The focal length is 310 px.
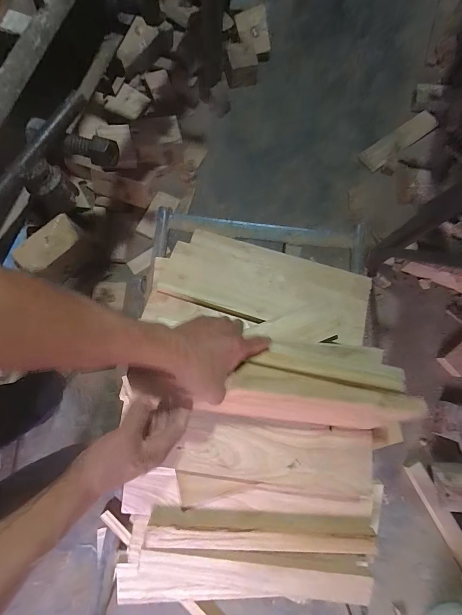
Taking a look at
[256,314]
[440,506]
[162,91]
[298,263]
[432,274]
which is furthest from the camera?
[162,91]

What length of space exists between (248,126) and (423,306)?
1.022m

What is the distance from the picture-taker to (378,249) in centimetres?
107.3

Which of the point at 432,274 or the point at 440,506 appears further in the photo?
the point at 432,274

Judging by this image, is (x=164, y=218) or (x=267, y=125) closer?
(x=164, y=218)

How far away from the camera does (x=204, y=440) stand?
1.687ft

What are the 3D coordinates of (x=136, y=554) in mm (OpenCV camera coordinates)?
(-169, 443, 560)

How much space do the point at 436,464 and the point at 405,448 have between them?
0.311ft

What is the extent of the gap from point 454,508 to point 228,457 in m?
0.930

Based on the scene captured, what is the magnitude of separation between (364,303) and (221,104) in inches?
47.96

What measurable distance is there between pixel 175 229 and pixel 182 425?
45.4 cm

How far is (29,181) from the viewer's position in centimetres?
48.3

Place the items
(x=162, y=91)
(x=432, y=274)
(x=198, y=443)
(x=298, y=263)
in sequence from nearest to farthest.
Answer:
(x=198, y=443) → (x=298, y=263) → (x=432, y=274) → (x=162, y=91)

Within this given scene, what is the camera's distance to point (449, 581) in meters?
0.964

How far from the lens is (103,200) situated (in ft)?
4.057

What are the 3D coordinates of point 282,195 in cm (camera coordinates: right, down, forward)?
(20.0, -44.0, 122.8)

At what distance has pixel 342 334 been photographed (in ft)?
1.942

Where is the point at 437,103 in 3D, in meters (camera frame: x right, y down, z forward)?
(0.882, -0.873, 1.338)

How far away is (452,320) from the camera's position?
1.161 metres

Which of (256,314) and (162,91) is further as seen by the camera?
(162,91)

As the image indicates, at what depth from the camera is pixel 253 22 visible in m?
1.398

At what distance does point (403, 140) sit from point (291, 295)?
1165mm

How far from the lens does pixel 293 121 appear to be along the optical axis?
1.351m
